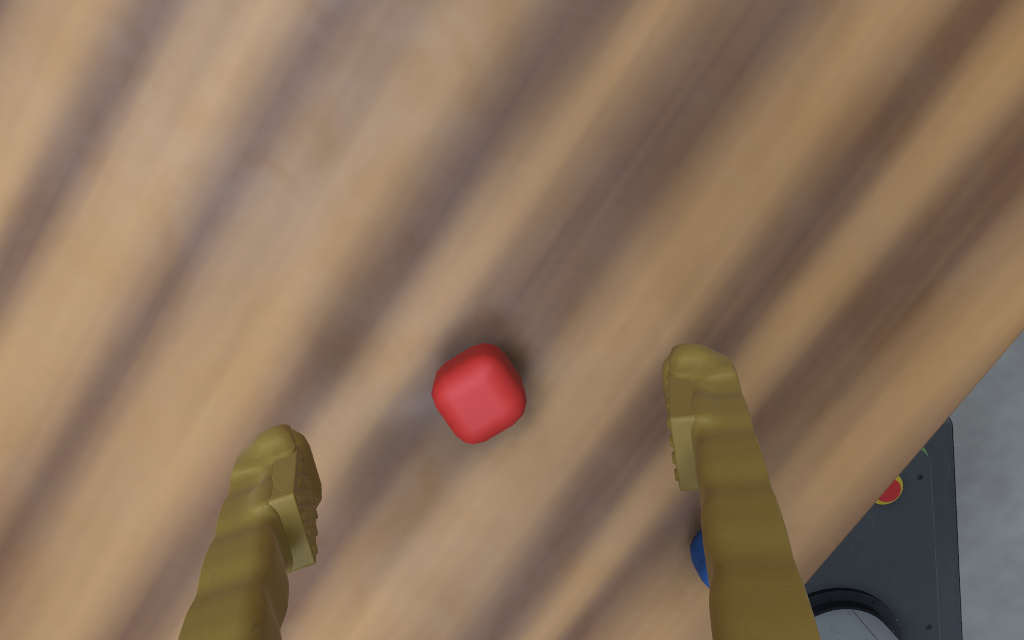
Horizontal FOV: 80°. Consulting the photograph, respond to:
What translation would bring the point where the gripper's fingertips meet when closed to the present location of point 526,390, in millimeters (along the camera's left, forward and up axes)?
(-11, 38, 5)

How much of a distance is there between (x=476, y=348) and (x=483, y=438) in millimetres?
28

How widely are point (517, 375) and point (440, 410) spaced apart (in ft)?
0.090

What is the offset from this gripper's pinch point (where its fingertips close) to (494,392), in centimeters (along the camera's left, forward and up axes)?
(-0.1, 1.1, 0.8)

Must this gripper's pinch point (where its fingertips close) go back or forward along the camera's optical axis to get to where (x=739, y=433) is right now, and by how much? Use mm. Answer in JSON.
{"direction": "back", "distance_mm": 49}

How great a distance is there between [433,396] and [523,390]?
2.8cm

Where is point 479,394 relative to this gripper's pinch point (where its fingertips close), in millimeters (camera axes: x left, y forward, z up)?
(3, 10, 7)

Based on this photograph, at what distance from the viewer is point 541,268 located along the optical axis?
200mm

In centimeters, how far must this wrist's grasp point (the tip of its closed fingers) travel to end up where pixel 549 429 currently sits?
4.7

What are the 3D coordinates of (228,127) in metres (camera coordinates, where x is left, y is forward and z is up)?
(0.087, 0.187, 0.059)

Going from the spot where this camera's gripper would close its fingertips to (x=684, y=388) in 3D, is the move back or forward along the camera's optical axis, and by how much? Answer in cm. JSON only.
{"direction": "back", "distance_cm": 2.6}

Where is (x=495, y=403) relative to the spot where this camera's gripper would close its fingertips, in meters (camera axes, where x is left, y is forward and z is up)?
(-0.001, 0.011, 0.004)

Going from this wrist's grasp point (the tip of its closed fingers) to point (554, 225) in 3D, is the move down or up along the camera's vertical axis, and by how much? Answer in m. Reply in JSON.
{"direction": "up", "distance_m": 0.060}

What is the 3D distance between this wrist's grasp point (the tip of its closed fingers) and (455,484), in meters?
0.055

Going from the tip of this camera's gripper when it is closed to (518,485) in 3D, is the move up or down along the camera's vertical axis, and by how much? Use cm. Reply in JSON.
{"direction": "down", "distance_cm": 3.0}

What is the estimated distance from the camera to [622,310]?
20.4 cm

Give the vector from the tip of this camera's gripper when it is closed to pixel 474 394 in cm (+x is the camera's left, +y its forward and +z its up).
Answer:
(0.5, 1.0, 0.7)

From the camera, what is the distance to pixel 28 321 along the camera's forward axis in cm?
19.8

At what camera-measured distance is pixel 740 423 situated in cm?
12.6

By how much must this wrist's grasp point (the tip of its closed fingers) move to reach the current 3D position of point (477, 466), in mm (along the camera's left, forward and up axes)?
(6, 44, -22)
